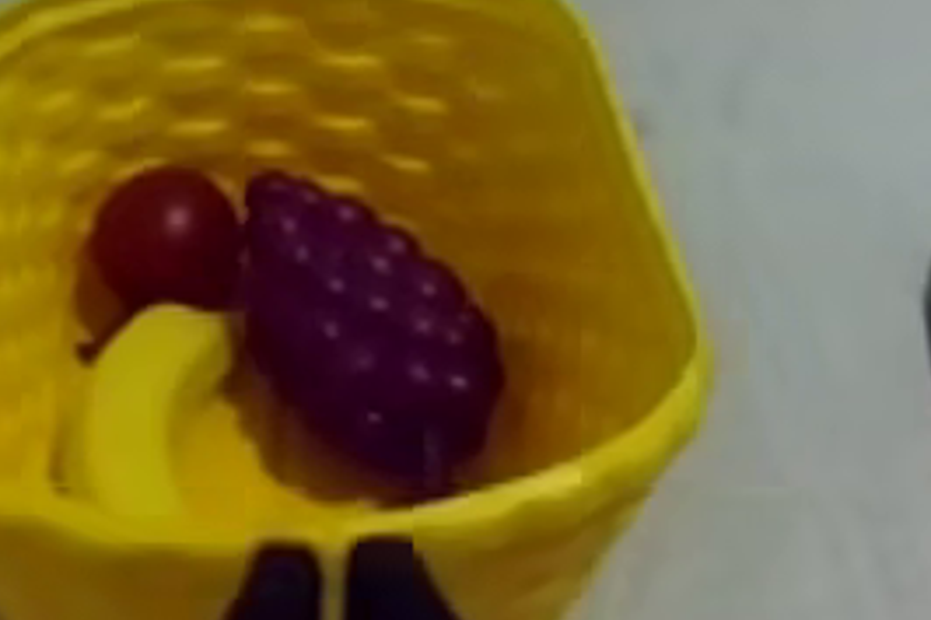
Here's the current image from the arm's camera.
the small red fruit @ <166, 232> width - 2 inches
